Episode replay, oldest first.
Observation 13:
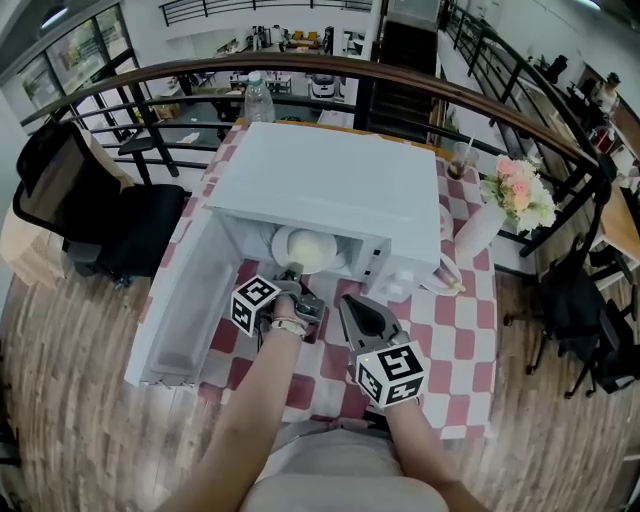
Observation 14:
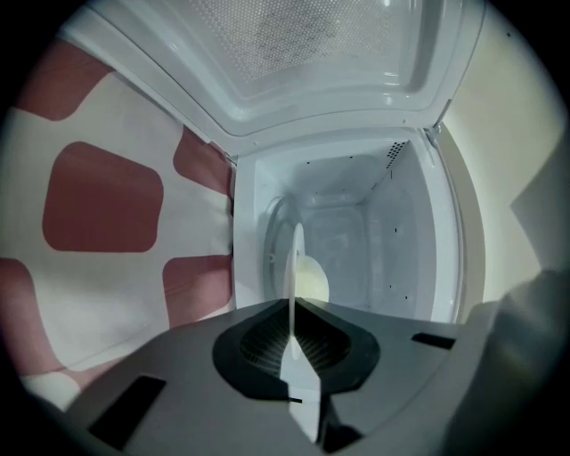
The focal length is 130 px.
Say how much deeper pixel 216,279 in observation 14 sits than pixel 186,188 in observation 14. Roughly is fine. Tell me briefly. Around 3 cm deeper.
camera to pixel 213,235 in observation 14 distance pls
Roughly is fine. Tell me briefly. Roughly 14 cm.
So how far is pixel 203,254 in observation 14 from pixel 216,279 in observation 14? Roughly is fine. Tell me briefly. About 3 cm apart.
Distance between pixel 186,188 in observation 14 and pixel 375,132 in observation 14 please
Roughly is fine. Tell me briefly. roughly 19 cm
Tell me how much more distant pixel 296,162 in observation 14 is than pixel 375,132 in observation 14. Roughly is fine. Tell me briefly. Close to 6 cm.
